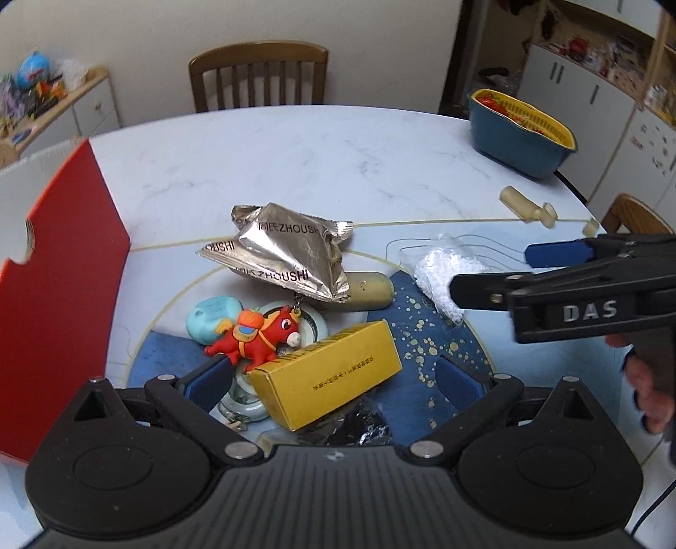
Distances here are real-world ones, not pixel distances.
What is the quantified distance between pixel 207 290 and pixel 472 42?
123.92 inches

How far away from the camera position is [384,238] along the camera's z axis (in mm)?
266

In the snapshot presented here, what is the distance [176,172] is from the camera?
1.036 ft

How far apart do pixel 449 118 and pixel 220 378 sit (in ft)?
1.78

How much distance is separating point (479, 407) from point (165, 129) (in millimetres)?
507

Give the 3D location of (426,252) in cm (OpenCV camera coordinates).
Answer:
(7.8, -2.5, 26.1)

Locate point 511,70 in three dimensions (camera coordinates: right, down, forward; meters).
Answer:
(1.578, -1.887, 2.023)

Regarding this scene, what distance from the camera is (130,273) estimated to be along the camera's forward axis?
0.22m

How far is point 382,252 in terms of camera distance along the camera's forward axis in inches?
10.06

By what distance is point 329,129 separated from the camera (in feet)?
1.31

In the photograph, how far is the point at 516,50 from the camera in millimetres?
1843

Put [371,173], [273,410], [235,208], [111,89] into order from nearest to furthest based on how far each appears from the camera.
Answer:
[273,410] < [235,208] < [371,173] < [111,89]

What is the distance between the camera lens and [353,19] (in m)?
0.81

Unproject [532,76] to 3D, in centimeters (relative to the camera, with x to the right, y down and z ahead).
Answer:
(146.4, -151.3, 162.0)

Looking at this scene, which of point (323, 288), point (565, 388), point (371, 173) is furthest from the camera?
point (371, 173)

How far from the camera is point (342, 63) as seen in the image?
3.091 ft

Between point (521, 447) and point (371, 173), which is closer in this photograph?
point (521, 447)

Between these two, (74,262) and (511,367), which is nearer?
(74,262)

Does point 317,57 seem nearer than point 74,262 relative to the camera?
No

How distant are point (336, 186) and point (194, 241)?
0.485 feet

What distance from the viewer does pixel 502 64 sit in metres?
2.06

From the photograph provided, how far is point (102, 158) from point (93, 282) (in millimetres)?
302

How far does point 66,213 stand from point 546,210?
44.5 cm
